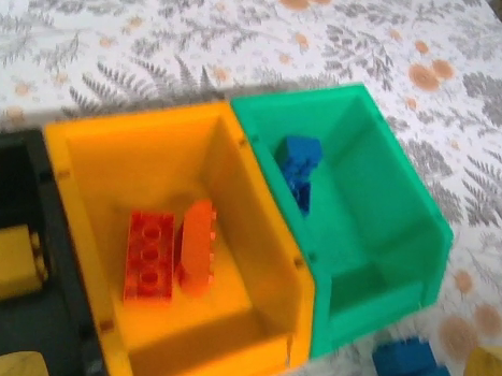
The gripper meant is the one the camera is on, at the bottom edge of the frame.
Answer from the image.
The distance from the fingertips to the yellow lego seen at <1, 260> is 211mm.
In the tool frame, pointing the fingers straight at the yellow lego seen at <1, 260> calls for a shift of 148mm left and 59mm down.
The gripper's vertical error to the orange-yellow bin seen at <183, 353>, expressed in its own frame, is 134mm down.
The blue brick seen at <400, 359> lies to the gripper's right.
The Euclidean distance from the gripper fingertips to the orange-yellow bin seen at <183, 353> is 201mm.
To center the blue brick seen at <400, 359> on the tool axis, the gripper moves 106mm right and 150mm down.
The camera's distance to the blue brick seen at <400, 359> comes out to 296mm.
